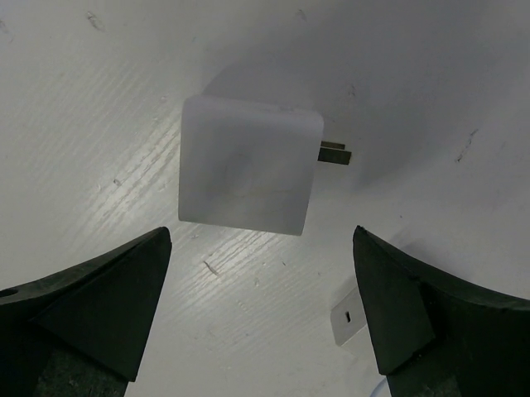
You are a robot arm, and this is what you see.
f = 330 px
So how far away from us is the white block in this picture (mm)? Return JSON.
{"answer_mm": 130}
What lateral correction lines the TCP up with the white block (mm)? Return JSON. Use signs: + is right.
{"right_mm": -4}
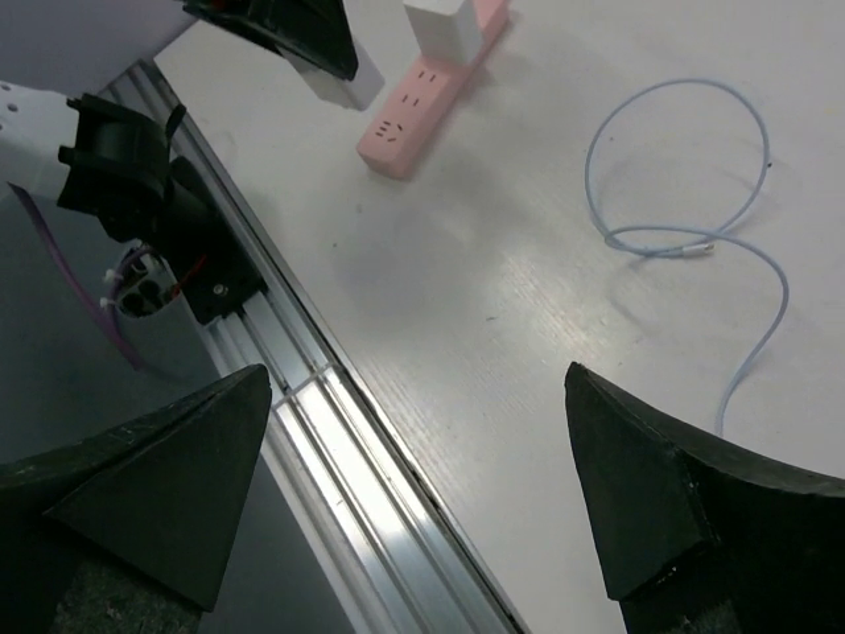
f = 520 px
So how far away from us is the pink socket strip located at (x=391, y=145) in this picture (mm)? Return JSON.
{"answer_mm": 451}
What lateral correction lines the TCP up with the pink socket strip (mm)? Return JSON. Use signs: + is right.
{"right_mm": -33}
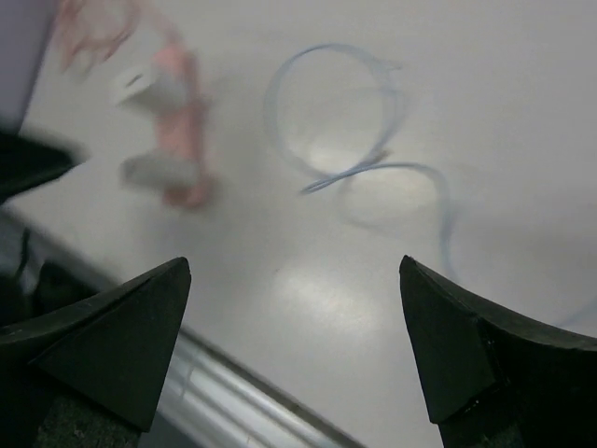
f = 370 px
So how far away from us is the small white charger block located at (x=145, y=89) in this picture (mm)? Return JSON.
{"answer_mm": 394}
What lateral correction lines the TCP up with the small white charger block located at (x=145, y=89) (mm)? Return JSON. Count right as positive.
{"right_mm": -170}
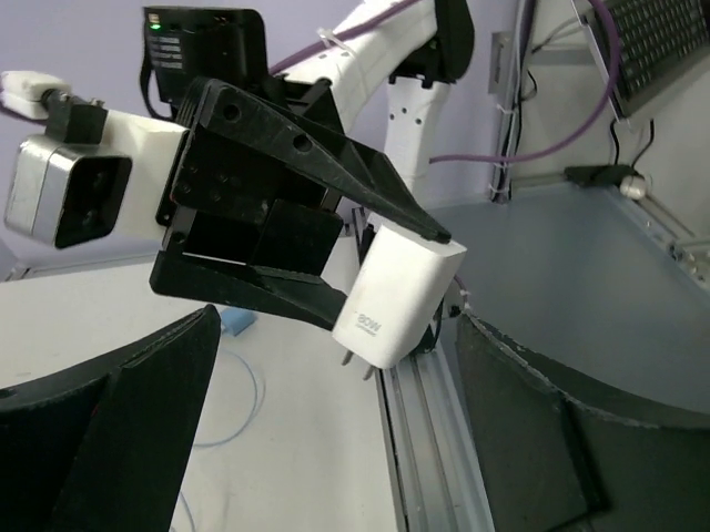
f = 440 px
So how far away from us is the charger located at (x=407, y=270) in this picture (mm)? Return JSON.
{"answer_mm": 174}
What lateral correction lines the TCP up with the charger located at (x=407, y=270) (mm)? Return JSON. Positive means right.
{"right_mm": 27}
